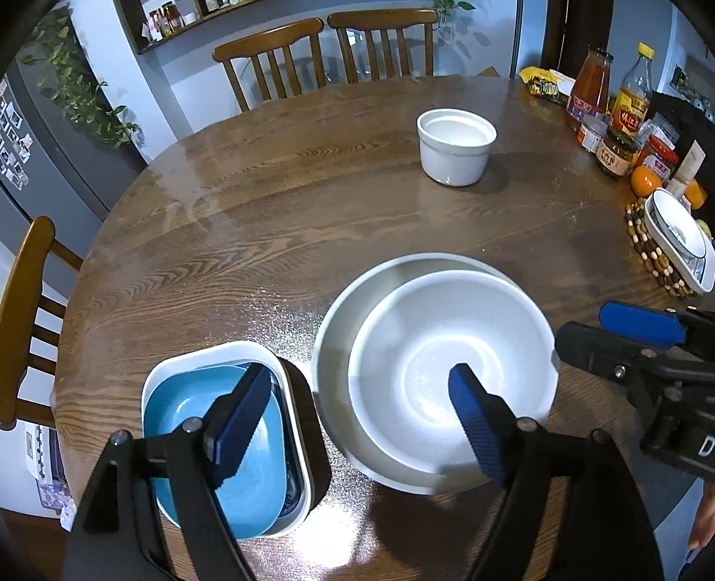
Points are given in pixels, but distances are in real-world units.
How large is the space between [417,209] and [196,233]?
262mm

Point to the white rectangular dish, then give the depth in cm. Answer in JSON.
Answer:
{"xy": [215, 352], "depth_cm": 19.6}

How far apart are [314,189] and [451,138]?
0.558 ft

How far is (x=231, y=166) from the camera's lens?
14.54 inches

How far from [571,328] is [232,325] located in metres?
0.25

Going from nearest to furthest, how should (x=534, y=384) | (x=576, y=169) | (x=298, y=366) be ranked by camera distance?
1. (x=534, y=384)
2. (x=298, y=366)
3. (x=576, y=169)

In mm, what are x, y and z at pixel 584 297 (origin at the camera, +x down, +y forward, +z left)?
(6, 203, -213)

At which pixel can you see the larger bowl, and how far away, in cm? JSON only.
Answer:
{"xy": [343, 325], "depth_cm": 16.9}

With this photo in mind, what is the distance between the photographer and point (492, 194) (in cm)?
27.5

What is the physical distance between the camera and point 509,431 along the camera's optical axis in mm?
69

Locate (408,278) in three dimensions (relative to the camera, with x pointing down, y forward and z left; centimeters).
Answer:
(-0.7, 18.0, -3.3)

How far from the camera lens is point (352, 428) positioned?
0.14 metres

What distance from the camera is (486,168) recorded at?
11.72 inches

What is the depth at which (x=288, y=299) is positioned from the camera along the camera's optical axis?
24.2 centimetres

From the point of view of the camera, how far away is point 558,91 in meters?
0.37

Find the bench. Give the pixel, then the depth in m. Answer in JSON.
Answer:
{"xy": [279, 232], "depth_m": 0.282}

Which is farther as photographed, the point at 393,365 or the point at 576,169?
the point at 576,169

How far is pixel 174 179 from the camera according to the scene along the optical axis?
0.39 metres

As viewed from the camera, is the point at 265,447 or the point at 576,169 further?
the point at 576,169

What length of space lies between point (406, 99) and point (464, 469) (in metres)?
0.52
